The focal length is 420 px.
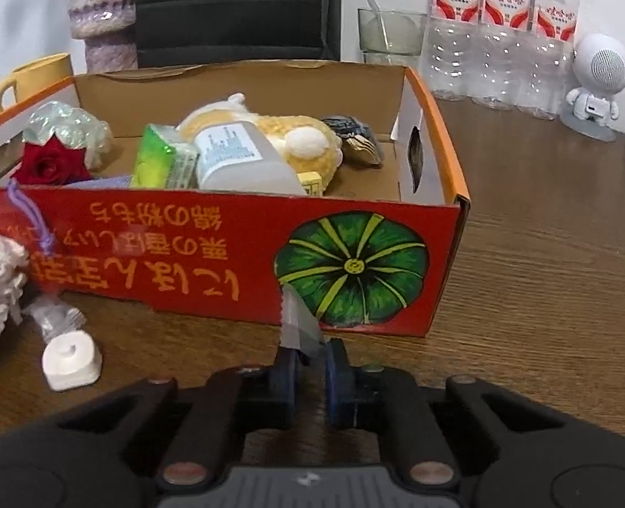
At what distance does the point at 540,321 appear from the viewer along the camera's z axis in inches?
7.52

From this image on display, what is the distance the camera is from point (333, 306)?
17.4 centimetres

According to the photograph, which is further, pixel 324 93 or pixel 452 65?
pixel 452 65

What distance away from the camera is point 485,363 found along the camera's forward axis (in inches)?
6.77

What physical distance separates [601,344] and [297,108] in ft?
0.958

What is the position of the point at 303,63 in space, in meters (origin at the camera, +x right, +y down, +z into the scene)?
(-0.007, -0.158, 0.325)

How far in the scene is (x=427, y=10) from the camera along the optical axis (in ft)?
1.447

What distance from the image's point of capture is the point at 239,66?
33.0cm

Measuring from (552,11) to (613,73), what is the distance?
107 mm

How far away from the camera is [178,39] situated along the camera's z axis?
0.464 m

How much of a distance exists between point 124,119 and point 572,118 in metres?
0.529

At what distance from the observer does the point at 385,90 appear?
331 millimetres

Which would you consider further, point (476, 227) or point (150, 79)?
point (150, 79)

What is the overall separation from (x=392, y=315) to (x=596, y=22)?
0.532 metres

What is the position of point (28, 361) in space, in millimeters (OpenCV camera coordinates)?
(-137, 52, 165)

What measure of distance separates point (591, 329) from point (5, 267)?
291 millimetres

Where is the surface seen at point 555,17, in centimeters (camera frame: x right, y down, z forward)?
(28.9, -27.9, 38.0)

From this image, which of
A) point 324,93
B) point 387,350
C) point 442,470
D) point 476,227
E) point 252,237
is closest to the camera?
point 442,470

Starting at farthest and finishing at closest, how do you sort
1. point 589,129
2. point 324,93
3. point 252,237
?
point 589,129 → point 324,93 → point 252,237

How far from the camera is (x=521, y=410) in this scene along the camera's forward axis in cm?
7.4

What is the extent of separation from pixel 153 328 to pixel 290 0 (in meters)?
0.388

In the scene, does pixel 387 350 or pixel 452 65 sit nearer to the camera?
pixel 387 350

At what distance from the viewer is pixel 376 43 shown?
46.1cm
